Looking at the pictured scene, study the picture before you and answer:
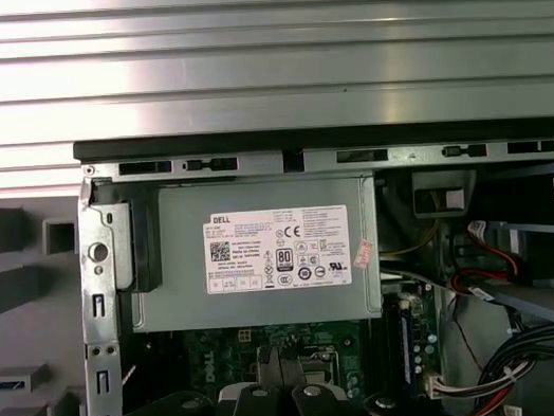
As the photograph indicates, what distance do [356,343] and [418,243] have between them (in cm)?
10.3

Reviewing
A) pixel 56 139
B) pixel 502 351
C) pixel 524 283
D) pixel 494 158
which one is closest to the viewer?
pixel 494 158

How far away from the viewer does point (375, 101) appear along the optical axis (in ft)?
1.282

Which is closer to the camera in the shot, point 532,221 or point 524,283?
point 532,221

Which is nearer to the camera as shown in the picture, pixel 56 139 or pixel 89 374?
pixel 89 374

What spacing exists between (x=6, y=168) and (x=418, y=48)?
1.295 feet

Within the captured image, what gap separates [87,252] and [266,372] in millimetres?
115

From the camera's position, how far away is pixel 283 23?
1.260 ft

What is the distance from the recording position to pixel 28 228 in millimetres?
359

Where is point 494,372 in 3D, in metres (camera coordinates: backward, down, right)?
(-0.331, 0.126, 0.167)

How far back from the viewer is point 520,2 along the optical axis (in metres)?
0.401

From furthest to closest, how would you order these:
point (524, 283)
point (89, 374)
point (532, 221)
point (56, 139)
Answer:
point (56, 139)
point (524, 283)
point (532, 221)
point (89, 374)

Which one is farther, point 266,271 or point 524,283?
point 524,283

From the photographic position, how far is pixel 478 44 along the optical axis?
39.8cm

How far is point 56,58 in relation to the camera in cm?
36.8

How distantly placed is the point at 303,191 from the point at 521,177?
15.5 centimetres

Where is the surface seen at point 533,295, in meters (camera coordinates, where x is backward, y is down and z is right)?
(-0.280, 0.057, 0.166)

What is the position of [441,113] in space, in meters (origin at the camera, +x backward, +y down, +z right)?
(-0.394, -0.087, 0.152)

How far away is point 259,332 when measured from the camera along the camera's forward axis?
361mm

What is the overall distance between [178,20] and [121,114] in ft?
0.333

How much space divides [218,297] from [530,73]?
36.7 centimetres

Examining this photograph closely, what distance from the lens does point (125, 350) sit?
0.215m

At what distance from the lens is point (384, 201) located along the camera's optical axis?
15.08 inches
